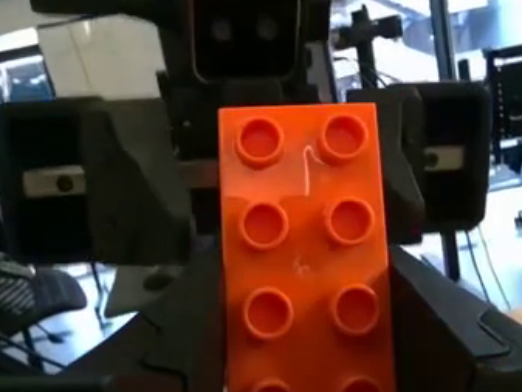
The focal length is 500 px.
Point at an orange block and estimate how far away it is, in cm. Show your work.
Location: (312, 381)
Endpoints: (226, 278), (386, 270)
Size in pixels = √((386 - 226)² + (278 - 270)²) = 160 px
Physical size ≈ 3.0 cm
Distance from the camera = focal length × physical size / size in pixels = 500 × 3.0 / 160 = 9.4 cm
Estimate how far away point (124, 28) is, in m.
3.105
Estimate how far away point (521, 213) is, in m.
3.272
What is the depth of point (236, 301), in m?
0.094
